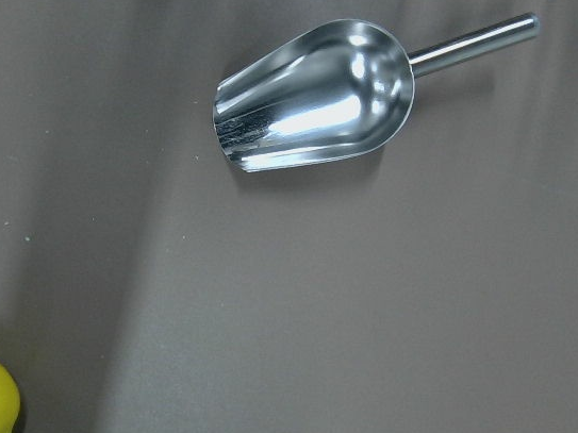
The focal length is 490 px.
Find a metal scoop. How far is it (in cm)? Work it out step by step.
Location: (328, 97)
Opposite edges: (347, 19), (401, 126)
Size in the image = √((401 − 347)² + (126 − 19)²) = 120 px
Actual size ≈ 8.5 cm
Depth = focal length × actual size / size in the image = 490 × 8.5 / 120 = 34.7 cm
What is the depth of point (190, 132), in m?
0.383
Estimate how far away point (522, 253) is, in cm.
40.4
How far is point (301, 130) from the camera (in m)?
0.365
